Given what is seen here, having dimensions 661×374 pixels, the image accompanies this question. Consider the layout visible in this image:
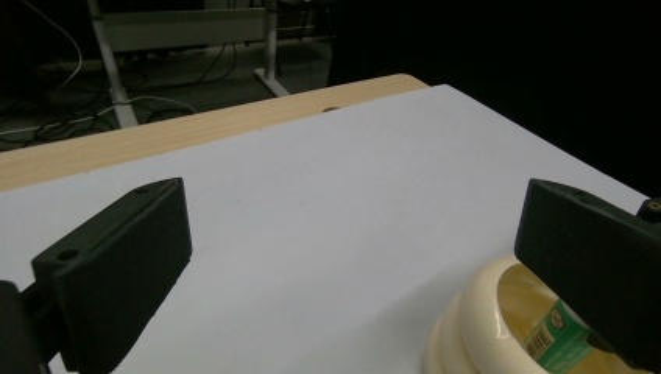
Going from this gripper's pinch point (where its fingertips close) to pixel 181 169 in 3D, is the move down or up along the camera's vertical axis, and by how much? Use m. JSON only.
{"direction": "up", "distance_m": 0.028}

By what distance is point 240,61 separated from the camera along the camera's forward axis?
6.737 feet

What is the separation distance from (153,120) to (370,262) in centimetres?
148.0

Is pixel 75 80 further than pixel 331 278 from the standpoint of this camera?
Yes

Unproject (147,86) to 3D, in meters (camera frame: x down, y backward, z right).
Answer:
(-0.509, -1.696, -0.925)

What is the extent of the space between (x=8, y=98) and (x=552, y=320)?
183.2 cm

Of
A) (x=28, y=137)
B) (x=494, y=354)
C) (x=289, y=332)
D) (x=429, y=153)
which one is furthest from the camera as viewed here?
(x=28, y=137)

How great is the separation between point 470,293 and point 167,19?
1609mm

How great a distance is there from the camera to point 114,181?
13.61 inches

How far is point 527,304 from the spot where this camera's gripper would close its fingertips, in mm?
175

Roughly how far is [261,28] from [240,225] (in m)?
1.557

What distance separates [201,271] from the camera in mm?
286

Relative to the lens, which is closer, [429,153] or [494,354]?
[494,354]

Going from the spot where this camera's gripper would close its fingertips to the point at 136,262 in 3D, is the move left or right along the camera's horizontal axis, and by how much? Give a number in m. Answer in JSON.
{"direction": "left", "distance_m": 0.049}

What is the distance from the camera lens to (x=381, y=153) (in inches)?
17.63

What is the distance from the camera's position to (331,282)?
0.970 feet

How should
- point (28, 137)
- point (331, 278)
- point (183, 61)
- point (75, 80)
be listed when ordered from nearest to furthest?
point (331, 278) < point (28, 137) < point (75, 80) < point (183, 61)

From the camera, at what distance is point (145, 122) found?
147.8 cm

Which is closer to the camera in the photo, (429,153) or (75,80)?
(429,153)

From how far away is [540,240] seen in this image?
0.287 ft

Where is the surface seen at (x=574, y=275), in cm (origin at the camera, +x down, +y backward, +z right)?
(2.0, -7.8, 5.7)

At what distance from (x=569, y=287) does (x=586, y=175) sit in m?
0.510

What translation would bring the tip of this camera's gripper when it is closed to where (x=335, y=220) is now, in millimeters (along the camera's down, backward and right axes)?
(27, -237, -4)

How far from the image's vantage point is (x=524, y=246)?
9.3 cm

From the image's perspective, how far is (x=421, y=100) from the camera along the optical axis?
579 mm

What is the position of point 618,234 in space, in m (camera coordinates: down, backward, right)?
(0.010, -0.068, 0.058)

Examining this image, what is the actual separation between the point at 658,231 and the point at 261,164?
365 mm
